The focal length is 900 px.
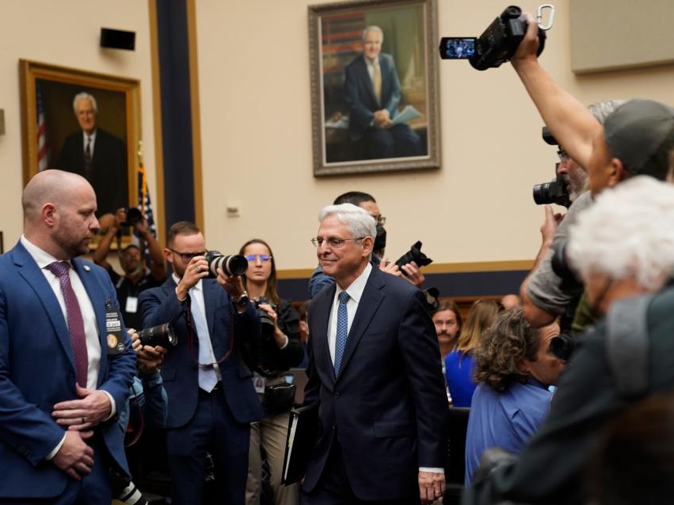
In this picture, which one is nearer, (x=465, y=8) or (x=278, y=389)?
(x=278, y=389)

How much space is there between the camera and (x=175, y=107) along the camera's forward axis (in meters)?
8.73

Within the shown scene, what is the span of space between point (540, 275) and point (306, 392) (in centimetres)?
180

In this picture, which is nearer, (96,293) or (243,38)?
(96,293)

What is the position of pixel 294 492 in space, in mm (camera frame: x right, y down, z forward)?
(-239, 1347, 5057)

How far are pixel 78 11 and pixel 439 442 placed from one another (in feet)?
19.4

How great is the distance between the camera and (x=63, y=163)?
7643 millimetres

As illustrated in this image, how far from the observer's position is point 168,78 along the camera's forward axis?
8.67 meters

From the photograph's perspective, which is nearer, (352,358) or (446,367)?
(352,358)

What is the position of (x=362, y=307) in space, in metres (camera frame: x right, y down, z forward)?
(0.10, 0.21, 3.51)

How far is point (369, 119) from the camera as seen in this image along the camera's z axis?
8151 mm

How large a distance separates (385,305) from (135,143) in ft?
17.4

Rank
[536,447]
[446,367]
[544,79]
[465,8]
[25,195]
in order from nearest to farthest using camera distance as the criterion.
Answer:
[536,447], [544,79], [25,195], [446,367], [465,8]

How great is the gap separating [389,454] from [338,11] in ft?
18.6

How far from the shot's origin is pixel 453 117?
796cm

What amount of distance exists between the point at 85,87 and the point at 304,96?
1.96 metres

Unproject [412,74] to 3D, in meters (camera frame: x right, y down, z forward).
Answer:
(0.67, -1.58, 8.02)

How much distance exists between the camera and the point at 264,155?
8.53 m

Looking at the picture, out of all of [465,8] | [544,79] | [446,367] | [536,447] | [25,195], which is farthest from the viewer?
[465,8]

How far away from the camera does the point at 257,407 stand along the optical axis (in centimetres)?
438

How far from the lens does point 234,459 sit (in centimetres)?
432

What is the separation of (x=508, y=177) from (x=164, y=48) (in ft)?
11.5

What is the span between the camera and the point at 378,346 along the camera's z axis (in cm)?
341
